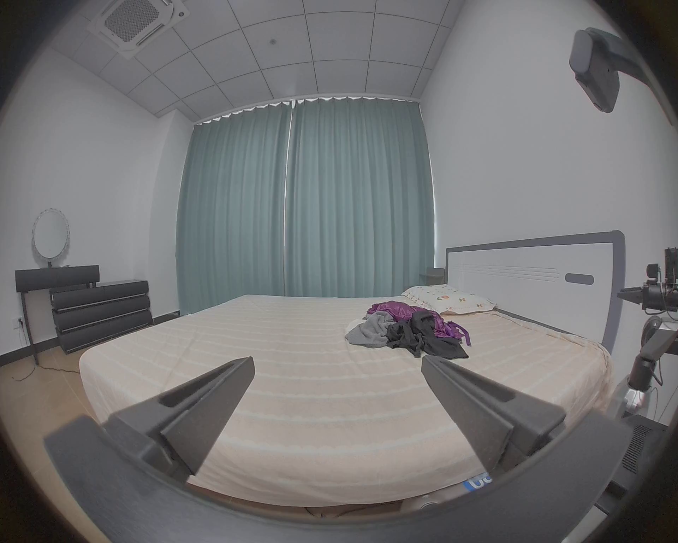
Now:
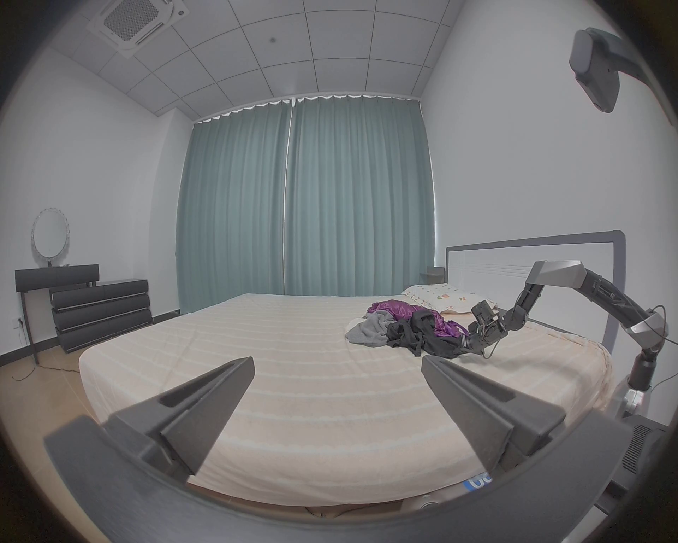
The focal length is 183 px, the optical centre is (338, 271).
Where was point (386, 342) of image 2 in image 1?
[386, 342]
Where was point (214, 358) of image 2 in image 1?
[215, 359]
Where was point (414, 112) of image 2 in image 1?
[414, 114]
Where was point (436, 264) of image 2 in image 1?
[436, 265]
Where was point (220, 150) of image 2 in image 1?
[220, 151]
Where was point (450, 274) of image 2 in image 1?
[450, 276]
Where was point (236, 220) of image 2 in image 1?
[236, 221]
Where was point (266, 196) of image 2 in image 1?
[266, 197]
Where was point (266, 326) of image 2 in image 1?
[266, 327]
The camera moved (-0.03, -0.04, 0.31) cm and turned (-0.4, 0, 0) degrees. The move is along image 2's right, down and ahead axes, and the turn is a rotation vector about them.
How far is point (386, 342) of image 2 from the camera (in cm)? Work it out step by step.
Same point in image 1: (386, 342)
Lens distortion: small
Corrected for the turn = (386, 342) rotated by (0.4, 0, 0) degrees = (386, 341)
Disparity in y = 341 - 342 = -1 px, too small to triangulate
Estimated depth ≈ 66.3 cm
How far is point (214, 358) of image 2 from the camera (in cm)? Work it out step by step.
Same point in image 1: (215, 359)
Lens distortion: too large to triangulate
Estimated depth ≈ 50.3 cm
